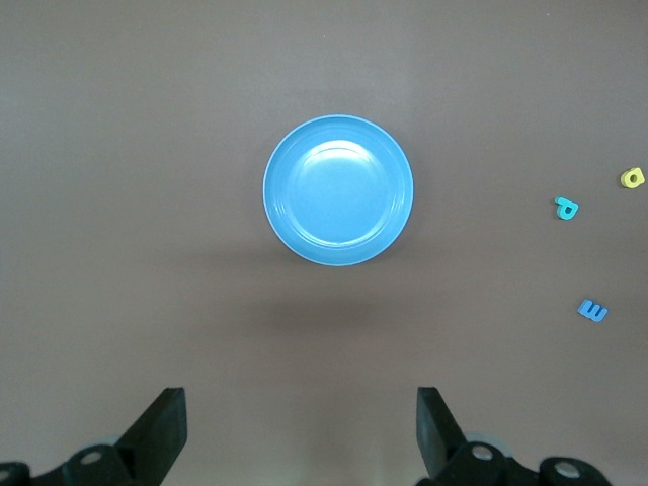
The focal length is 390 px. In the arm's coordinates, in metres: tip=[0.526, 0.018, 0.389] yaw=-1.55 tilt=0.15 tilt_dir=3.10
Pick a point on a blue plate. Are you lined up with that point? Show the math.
Blue plate: at (338, 184)
Spot straight below the gripper: (321, 225)
Gap right in the picture ≈ 0.024 m
Gap up in the picture ≈ 0.055 m
Picture right, in the arm's axes = (cos(yaw), sin(yaw)) = (cos(-1.55), sin(-1.55)) = (0.021, -1.000)
Picture up, in the arm's axes = (-sin(yaw), cos(yaw)) = (1.000, 0.021)
Move = gap right × picture right + gap up × picture up = 0.024 × (0.021, -1.000) + 0.055 × (1.000, 0.021) = (0.056, -0.023) m
New position = tip + move = (0.526, 0.018) + (0.056, -0.023) = (0.582, -0.005) m
Length of the move = √(0.056² + (-0.023)²) = 0.061 m
Lined up (within 0.02 m)? 0.061 ≥ 0.02, so no
